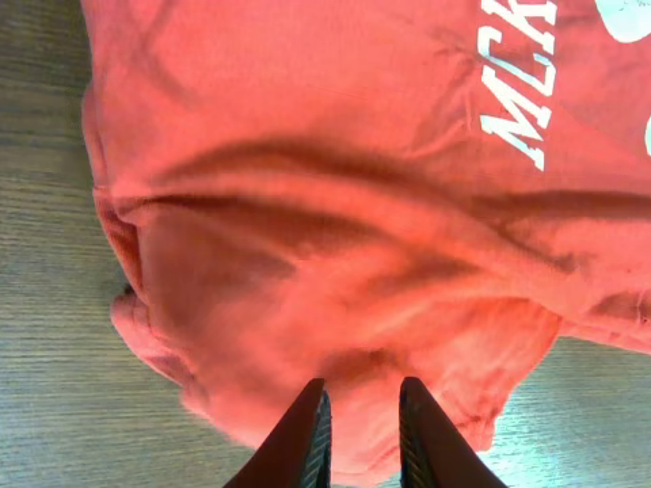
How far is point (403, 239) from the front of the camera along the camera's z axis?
184mm

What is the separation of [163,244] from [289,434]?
113mm

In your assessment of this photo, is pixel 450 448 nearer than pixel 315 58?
Yes

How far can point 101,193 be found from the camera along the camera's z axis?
16.4 cm

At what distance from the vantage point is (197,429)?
193 mm

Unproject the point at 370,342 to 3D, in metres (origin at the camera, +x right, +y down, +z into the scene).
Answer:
(0.019, 0.041, 0.183)

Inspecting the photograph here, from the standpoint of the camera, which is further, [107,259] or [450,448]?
[107,259]

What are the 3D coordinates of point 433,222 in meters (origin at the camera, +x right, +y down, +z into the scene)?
(0.046, -0.009, 0.186)

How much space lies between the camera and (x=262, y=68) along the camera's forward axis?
6.55 inches

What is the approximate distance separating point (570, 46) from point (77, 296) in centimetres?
23.4

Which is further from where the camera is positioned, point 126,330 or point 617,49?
point 617,49

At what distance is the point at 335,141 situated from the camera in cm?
18.0

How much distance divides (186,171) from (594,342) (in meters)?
0.230

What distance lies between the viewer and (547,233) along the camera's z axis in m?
0.201

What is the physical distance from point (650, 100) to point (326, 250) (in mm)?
180

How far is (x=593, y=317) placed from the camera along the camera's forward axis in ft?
0.717

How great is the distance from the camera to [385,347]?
0.185 metres
